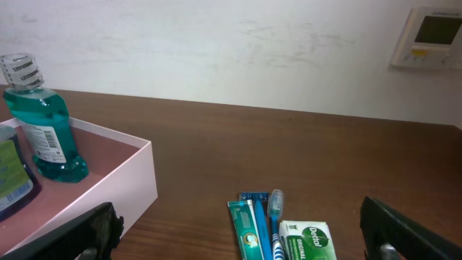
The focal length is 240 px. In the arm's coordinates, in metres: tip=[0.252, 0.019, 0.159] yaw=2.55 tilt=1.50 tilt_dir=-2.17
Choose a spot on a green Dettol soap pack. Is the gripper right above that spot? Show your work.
Green Dettol soap pack: at (305, 235)
Where the gripper would land: below the image
Gap right in the image ≈ 0.092 m
Gap up in the image ≈ 0.099 m
Image right, in the arm's axes = (cos(yaw), sin(yaw)) = (cos(2.55), sin(2.55)) = (-0.830, 0.558)
Image up, in the arm's axes = (-sin(yaw), cos(yaw)) = (-0.558, -0.830)
Move = gap right * image right + gap up * image up = 0.092 * (-0.830, 0.558) + 0.099 * (-0.558, -0.830) = (-0.132, -0.031) m
New position = tip + move = (0.252, 0.019) + (-0.132, -0.031) = (0.120, -0.012) m
Distance to move = sqrt((-0.132)^2 + (-0.031)^2) = 0.136 m
Lined up (within 0.02 m)? 0.136 >= 0.02, so no
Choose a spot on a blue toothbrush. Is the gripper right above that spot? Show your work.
Blue toothbrush: at (276, 198)
Where the gripper would land: below the image
Gap right in the image ≈ 0.072 m
Gap up in the image ≈ 0.158 m
Image right, in the arm's axes = (cos(yaw), sin(yaw)) = (cos(2.55), sin(2.55)) = (-0.830, 0.558)
Image up, in the arm's axes = (-sin(yaw), cos(yaw)) = (-0.558, -0.830)
Move = gap right * image right + gap up * image up = 0.072 * (-0.830, 0.558) + 0.158 * (-0.558, -0.830) = (-0.148, -0.091) m
New position = tip + move = (0.252, 0.019) + (-0.148, -0.091) = (0.104, -0.072) m
Distance to move = sqrt((-0.148)^2 + (-0.091)^2) = 0.174 m
Lined up (within 0.02 m)? 0.174 >= 0.02, so no
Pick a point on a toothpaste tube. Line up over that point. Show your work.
Toothpaste tube: at (241, 208)
Where the gripper would land: below the image
Gap right in the image ≈ 0.027 m
Gap up in the image ≈ 0.152 m
Image right, in the arm's axes = (cos(yaw), sin(yaw)) = (cos(2.55), sin(2.55)) = (-0.830, 0.558)
Image up, in the arm's axes = (-sin(yaw), cos(yaw)) = (-0.558, -0.830)
Move = gap right * image right + gap up * image up = 0.027 * (-0.830, 0.558) + 0.152 * (-0.558, -0.830) = (-0.107, -0.111) m
New position = tip + move = (0.252, 0.019) + (-0.107, -0.111) = (0.145, -0.092) m
Distance to move = sqrt((-0.107)^2 + (-0.111)^2) = 0.154 m
Lined up before moving (within 0.02 m)? 0.154 >= 0.02, so no
